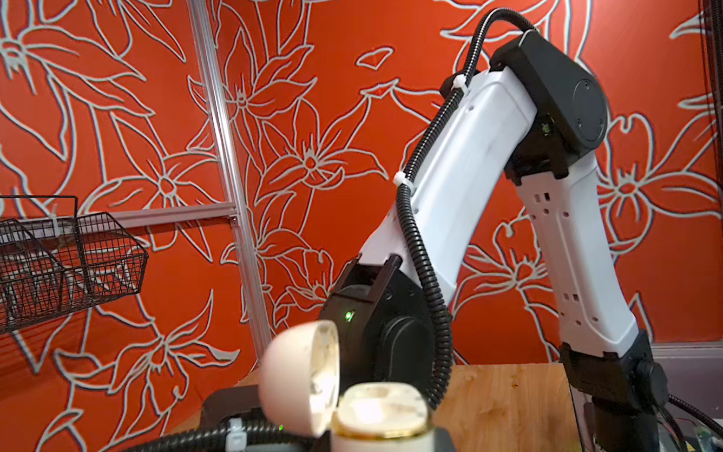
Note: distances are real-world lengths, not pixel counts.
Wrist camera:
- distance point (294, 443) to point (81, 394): 630 millimeters
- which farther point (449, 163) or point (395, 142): Point (395, 142)
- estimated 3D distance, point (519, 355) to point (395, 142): 502 millimeters
